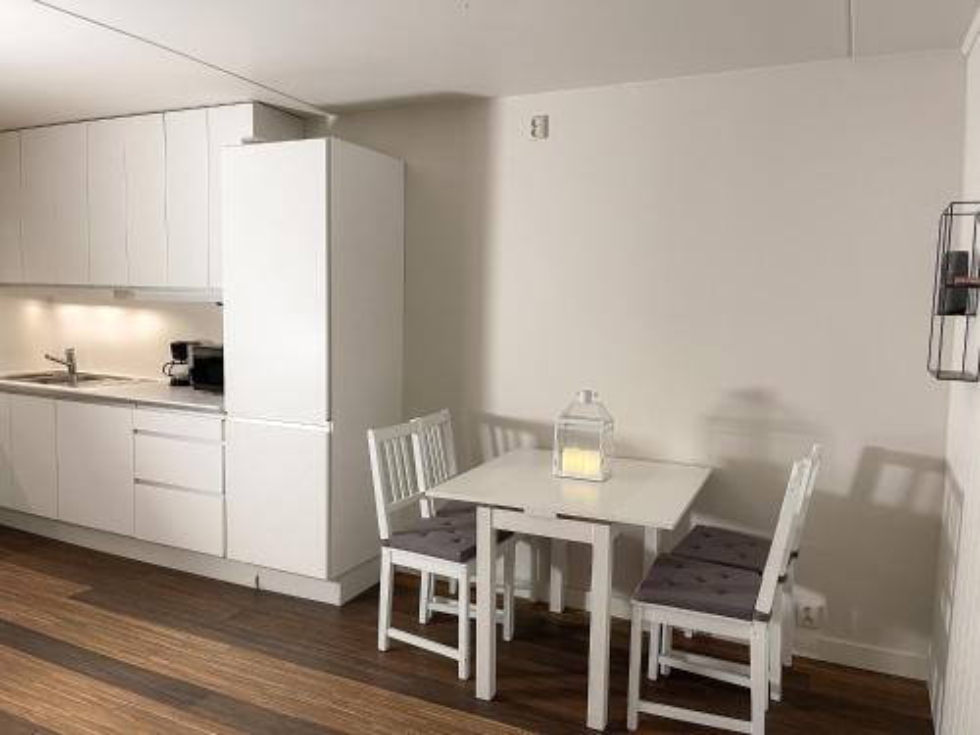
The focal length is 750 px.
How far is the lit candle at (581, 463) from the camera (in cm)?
287.1
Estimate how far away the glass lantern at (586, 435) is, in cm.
289.3
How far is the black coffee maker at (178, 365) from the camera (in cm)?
425.4
